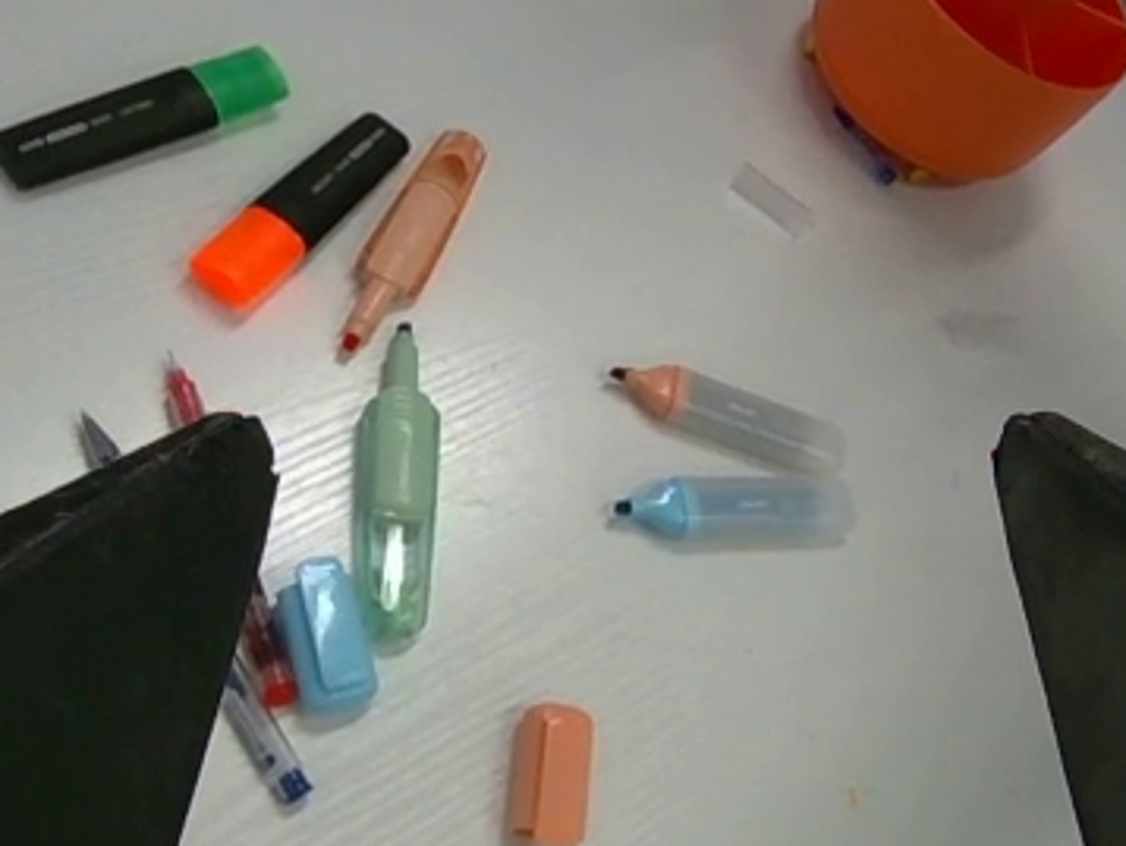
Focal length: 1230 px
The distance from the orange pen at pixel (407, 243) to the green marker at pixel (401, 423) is 7 cm.
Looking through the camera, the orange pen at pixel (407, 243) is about 46 cm away.
